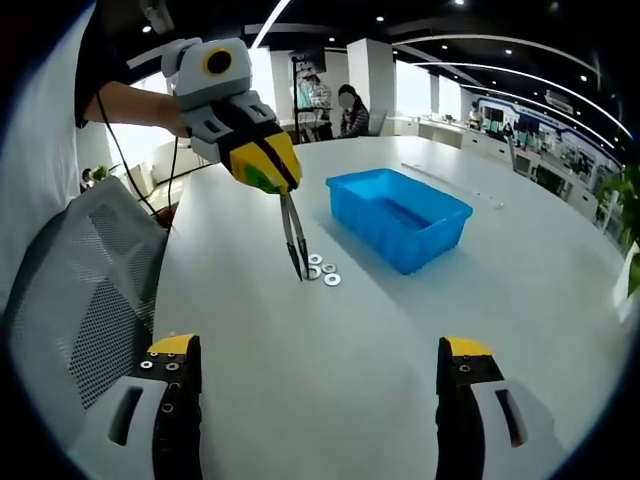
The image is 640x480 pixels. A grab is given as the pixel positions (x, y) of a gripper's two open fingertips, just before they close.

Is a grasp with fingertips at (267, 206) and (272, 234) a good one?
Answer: No

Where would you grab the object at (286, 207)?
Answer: [[259, 240], [328, 230]]

